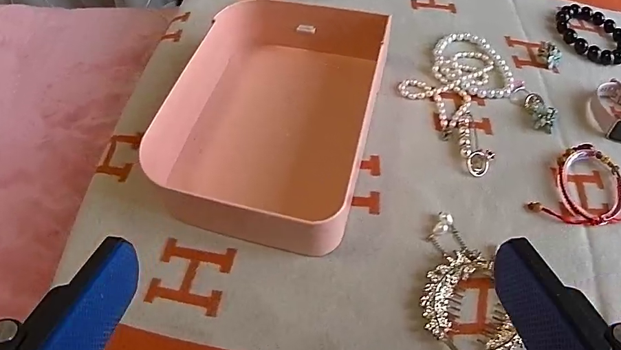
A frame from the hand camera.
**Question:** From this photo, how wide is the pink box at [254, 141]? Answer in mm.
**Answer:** 139 mm.

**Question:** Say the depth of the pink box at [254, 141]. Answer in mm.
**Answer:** 300 mm.

